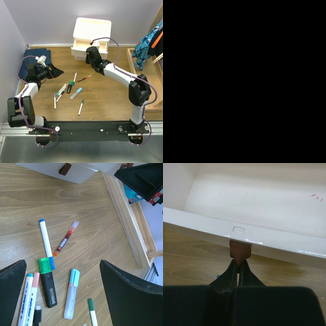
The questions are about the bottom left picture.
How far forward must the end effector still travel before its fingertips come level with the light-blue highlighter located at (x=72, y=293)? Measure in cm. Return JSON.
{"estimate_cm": 4}
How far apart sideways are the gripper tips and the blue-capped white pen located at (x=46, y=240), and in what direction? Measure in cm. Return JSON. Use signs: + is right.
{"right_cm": -5}
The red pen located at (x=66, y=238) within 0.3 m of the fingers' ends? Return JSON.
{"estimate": true}
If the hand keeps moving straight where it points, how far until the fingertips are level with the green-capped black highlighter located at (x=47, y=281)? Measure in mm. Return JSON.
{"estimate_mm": 42}
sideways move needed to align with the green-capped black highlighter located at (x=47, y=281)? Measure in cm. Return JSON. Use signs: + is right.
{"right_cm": -4}
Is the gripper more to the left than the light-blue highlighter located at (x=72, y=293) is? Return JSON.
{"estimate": true}
